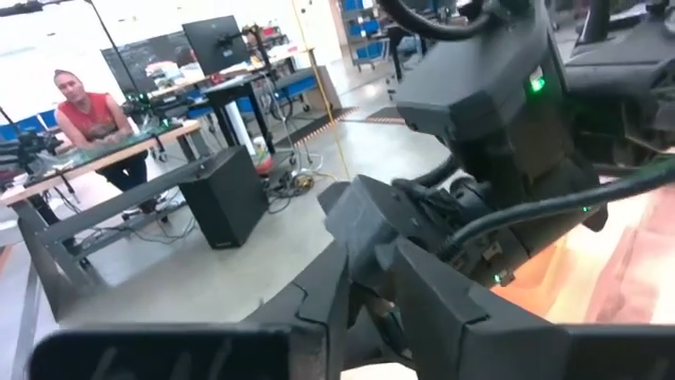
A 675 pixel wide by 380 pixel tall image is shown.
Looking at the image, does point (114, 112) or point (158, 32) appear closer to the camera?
point (114, 112)

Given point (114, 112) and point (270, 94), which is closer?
point (114, 112)

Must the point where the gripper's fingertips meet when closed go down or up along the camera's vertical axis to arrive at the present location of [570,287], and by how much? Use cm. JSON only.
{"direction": "down", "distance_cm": 10.2}

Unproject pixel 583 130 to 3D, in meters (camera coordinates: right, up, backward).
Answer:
(0.131, 0.034, -0.182)

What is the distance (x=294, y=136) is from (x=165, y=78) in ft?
5.10

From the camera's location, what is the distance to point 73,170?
7.176ft

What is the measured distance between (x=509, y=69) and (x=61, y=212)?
3.40 meters

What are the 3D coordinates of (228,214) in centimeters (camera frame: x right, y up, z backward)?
(-76.4, -14.8, -232.6)

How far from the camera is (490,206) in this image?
186 millimetres

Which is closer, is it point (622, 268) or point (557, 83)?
point (557, 83)

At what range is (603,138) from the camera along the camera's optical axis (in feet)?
0.59

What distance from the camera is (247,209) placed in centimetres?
257.1

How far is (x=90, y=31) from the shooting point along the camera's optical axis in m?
3.72

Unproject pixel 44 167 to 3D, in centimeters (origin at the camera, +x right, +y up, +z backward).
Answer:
(-200.3, 17.4, -229.0)

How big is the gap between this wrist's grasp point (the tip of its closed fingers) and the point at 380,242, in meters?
0.04

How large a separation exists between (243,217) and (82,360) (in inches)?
100.51

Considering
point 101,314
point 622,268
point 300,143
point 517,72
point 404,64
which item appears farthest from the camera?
point 404,64

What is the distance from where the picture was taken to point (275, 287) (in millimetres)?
1938

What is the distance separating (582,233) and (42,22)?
4.90m

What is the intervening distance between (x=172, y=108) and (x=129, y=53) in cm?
165.0

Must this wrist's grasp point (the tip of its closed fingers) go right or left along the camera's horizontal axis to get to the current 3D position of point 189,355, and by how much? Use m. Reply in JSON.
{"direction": "left", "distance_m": 0.026}

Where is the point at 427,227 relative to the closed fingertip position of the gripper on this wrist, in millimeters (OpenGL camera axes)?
(31, 3, -53)

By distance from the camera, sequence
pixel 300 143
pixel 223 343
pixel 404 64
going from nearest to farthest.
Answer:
pixel 223 343
pixel 300 143
pixel 404 64

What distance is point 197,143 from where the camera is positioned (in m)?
2.71

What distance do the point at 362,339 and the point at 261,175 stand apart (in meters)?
3.15

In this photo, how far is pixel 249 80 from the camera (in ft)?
10.24

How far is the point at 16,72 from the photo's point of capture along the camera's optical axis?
11.276 ft
